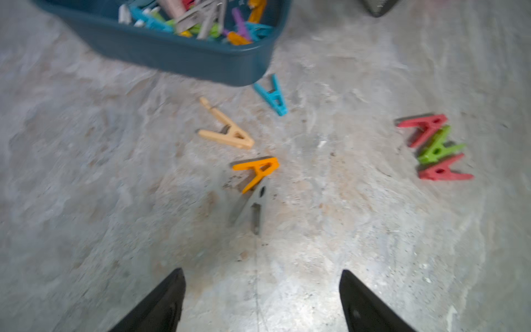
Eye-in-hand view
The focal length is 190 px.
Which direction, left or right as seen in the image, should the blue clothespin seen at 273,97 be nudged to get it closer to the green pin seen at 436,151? Right
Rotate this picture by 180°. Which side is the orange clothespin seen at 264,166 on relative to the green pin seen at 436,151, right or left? Right
